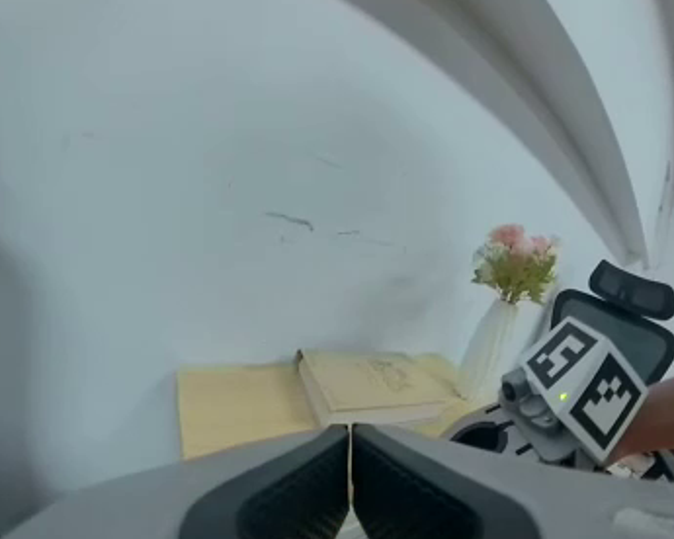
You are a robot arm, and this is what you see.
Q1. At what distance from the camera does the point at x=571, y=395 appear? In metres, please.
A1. roughly 0.147 metres

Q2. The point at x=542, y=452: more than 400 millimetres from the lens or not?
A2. no

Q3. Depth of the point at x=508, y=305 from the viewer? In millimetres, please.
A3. roughly 496 millimetres

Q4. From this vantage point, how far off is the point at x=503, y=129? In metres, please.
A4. roughly 0.599 metres

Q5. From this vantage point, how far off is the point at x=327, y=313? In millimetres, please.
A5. roughly 523 millimetres

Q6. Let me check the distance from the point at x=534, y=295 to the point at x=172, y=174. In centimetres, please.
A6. roughly 59.6 centimetres

